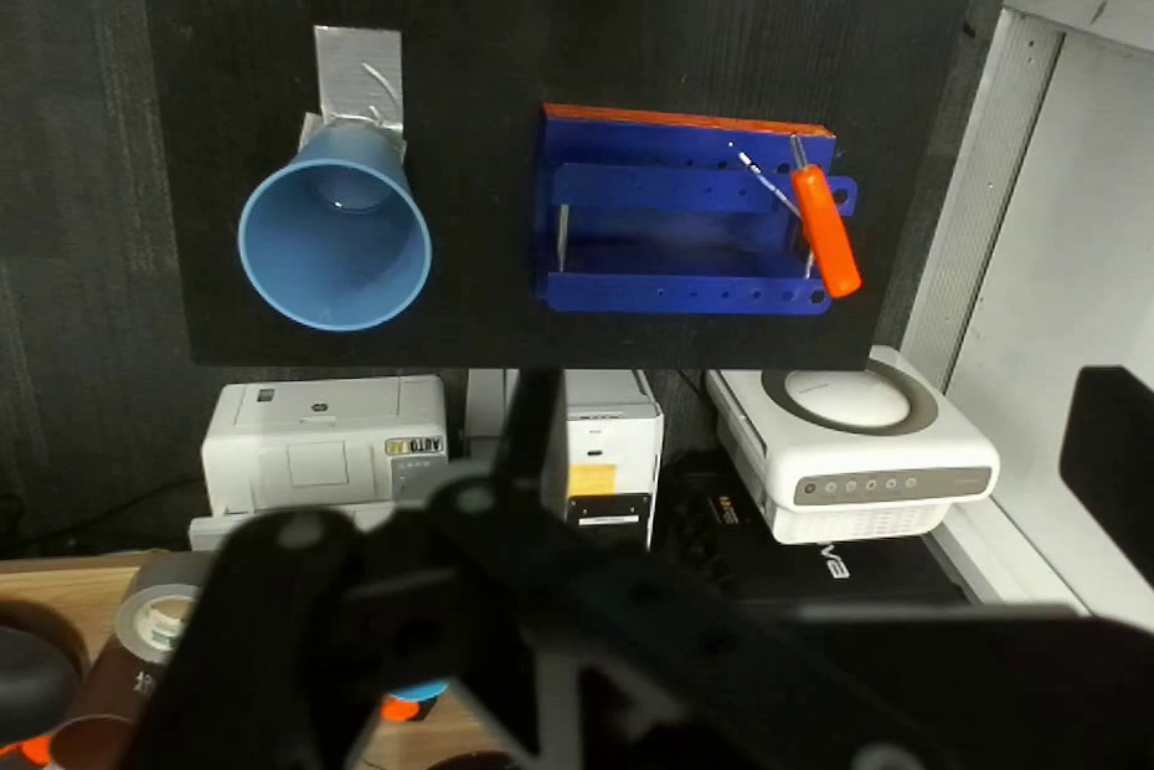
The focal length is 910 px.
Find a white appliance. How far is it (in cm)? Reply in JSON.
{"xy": [328, 443], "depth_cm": 145.8}
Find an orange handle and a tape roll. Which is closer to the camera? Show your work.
Orange handle: at (813, 195), depth ≈ 44.8 cm
Tape roll: at (163, 590), depth ≈ 88.4 cm
Comparison: 44.8 < 88.4
Closer to the camera: orange handle
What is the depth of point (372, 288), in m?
0.487
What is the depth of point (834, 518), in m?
1.511
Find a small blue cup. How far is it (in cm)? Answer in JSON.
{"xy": [334, 236], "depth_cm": 52.0}
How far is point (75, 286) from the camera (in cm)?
141.3
